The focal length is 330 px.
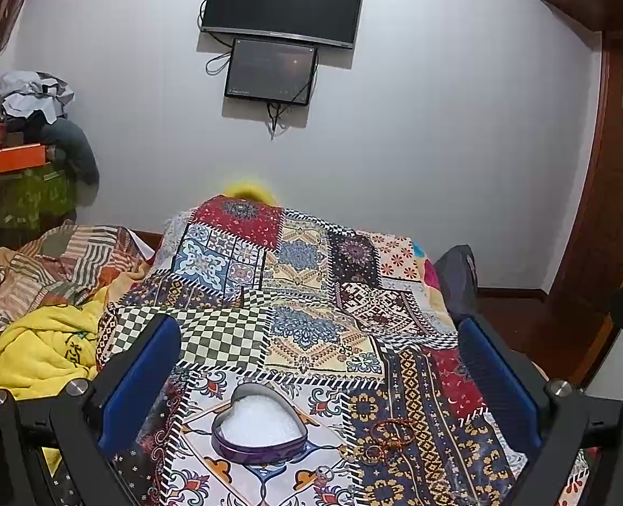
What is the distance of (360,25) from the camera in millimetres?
1318

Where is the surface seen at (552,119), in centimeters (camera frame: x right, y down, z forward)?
(150.8, -79.6, 154.1)

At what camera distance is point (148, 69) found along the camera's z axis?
132.6cm

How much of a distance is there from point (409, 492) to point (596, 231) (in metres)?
2.108

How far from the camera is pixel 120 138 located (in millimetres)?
1450

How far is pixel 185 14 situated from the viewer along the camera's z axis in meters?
1.228

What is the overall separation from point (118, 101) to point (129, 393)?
1796mm

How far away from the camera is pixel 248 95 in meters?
1.369

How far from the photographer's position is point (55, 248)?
904mm

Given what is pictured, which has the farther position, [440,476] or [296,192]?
[296,192]

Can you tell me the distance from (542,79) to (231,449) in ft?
7.352

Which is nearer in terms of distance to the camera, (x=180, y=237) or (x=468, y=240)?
(x=180, y=237)

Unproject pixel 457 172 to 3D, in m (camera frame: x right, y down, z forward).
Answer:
(0.798, -0.429, 1.652)

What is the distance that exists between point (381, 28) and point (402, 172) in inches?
29.88

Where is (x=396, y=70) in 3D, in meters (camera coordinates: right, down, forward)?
(0.419, -0.894, 1.421)

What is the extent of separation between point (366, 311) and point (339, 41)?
122.0 cm

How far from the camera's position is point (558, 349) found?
5.088 ft

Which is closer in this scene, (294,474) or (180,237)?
(294,474)

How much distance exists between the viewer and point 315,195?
5.454ft

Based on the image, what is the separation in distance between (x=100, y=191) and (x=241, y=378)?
164.8 cm

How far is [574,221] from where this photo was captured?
69.17 inches

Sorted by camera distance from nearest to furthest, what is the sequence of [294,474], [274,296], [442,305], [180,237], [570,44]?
[294,474] < [274,296] < [180,237] < [442,305] < [570,44]

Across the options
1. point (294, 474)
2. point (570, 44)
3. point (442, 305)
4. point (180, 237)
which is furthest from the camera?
point (570, 44)
